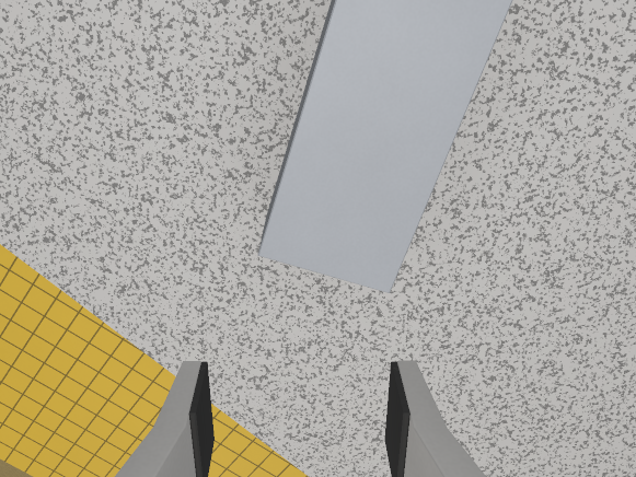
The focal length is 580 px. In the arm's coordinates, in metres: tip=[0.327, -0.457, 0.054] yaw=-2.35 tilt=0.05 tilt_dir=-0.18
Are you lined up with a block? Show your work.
Block: pixel (379, 124)
Where the gripper would land: (304, 246)
Offset right in the image ≈ 0.020 m
Offset up in the image ≈ 0.051 m
Image right, in the arm's axes = (cos(yaw), sin(yaw)) = (cos(-2.35), sin(-2.35)) = (-0.703, -0.711)
Image up, in the arm's axes = (-sin(yaw), cos(yaw)) = (0.711, -0.703)
Move = offset right * image right + offset up * image up = 0.020 * (-0.703, -0.711) + 0.051 * (0.711, -0.703) = (0.022, -0.050) m
Goal = tip + move = (0.327, -0.457) + (0.022, -0.050) = (0.349, -0.507) m
Distance to move = sqrt(0.022^2 + (-0.050)^2) = 0.055 m
Lined up (within 0.02 m)? 0.055 >= 0.02, so no
